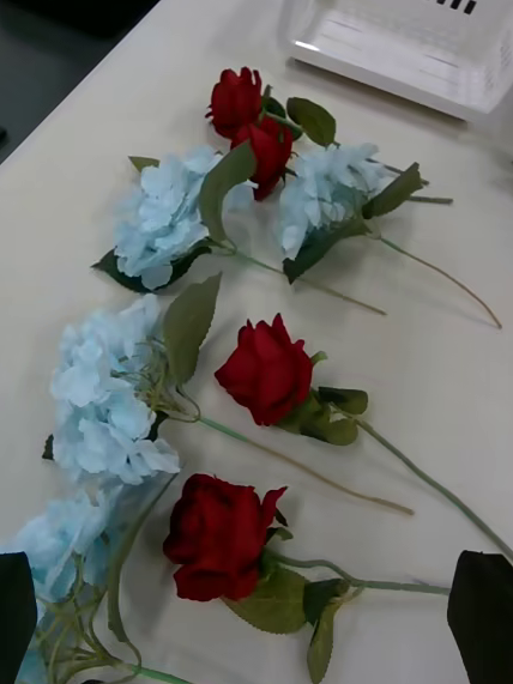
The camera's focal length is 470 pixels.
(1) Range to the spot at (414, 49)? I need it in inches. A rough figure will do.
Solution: 32 inches
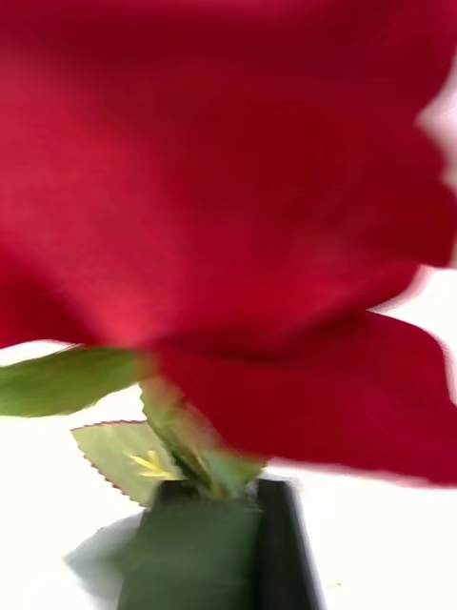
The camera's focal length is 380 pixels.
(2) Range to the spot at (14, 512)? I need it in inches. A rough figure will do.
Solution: 5 inches
